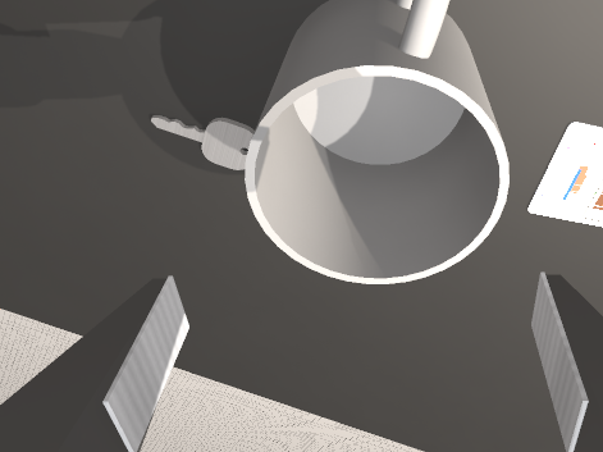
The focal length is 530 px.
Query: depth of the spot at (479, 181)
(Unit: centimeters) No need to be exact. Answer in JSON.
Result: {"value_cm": 19}
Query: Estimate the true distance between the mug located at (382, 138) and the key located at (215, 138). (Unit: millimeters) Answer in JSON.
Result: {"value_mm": 77}
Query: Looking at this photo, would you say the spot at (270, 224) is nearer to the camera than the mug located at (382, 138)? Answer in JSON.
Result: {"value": true}
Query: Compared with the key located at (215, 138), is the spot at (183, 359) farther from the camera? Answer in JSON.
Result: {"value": true}
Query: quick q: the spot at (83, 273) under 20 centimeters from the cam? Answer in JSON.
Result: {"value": false}
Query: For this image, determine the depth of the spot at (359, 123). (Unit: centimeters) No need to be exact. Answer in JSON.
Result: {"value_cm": 24}
